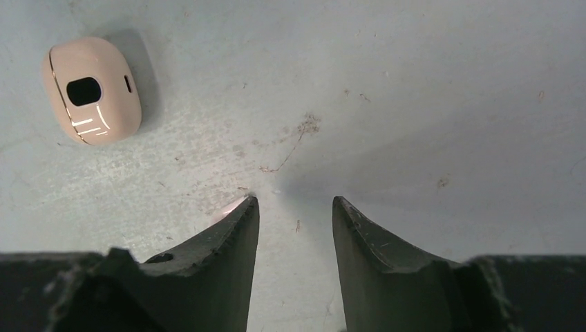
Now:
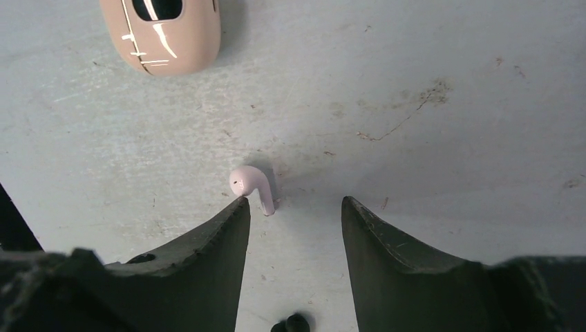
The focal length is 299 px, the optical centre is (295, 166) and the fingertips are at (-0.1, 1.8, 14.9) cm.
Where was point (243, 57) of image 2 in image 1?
[163, 122]
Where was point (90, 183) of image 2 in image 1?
[64, 245]
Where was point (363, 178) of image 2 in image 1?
[274, 206]
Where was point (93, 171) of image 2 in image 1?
[64, 233]
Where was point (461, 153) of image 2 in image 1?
[345, 171]
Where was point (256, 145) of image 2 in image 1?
[185, 190]
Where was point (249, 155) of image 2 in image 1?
[181, 200]
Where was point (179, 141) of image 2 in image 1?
[127, 196]
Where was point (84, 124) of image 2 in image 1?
[54, 194]
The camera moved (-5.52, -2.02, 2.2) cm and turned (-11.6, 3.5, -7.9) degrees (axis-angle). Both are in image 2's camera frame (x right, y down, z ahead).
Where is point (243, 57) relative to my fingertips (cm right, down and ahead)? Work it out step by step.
Same point in image 1: (163, 122)
Lens distortion: small
Without the rotation = (163, 122) rotated by (11.6, -3.5, 7.9) degrees = (144, 34)
Parallax in x = 144 − 243 = -99 px
Pixels from centre = 144 − 295 = -151 px
Depth = (focal length × move right − pixels from centre × move ahead) ÷ parallax = (299 × (-5.52) − (-151) × 2.2) ÷ (-99) = (-1650.48 − (-332.2)) ÷ (-99) = -1318.28 ÷ (-99) = 13.3 cm
Right of the camera = (x − centre x) × depth ÷ focal length = (243 − 295) × 13.3 ÷ 299 = -2.3 cm
Down from the camera = (y − centre y) × depth ÷ focal length = (57 − 166) × 13.3 ÷ 299 = -4.8 cm
Offset = (right, down, depth) − fingertips = (-2.3, -4.8, 13.3) − (-0.1, 1.8, 14.9) = (-2.2, -6.6, -1.6) cm
Between the fingers? no
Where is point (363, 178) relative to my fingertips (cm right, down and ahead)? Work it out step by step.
Same point in image 1: (274, 206)
Lens distortion: small
Without the rotation = (274, 206) rotated by (11.6, -3.5, 7.9) degrees = (255, 141)
Parallax in x = 255 − 363 = -108 px
Pixels from centre = 255 − 295 = -40 px
Depth = (focal length × move right − pixels from centre × move ahead) ÷ parallax = (299 × (-5.52) − (-40) × 2.2) ÷ (-108) = (-1650.48 − (-88)) ÷ (-108) = -1562.48 ÷ (-108) = 14.5 cm
Right of the camera = (x − centre x) × depth ÷ focal length = (363 − 295) × 14.5 ÷ 299 = 3.3 cm
Down from the camera = (y − centre y) × depth ÷ focal length = (178 − 166) × 14.5 ÷ 299 = 0.6 cm
Offset = (right, down, depth) − fingertips = (3.3, 0.6, 14.5) − (-0.1, 1.8, 14.9) = (3.4, -1.2, -0.4) cm
Between the fingers? maybe
